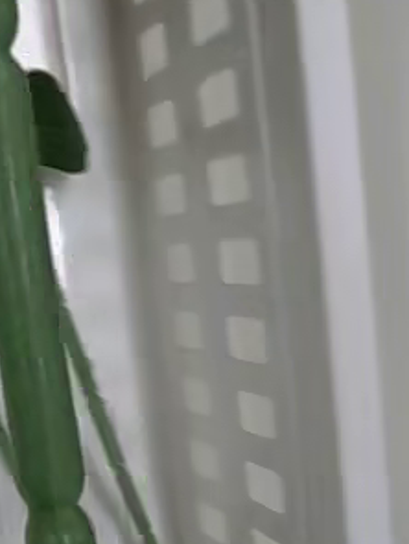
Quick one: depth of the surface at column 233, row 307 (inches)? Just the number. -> 9.4
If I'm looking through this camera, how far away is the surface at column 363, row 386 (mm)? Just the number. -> 205
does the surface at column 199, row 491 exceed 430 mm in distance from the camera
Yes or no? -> No
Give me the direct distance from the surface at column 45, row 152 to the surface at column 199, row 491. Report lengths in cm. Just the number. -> 13.9
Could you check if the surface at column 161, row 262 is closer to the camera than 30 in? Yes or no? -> Yes
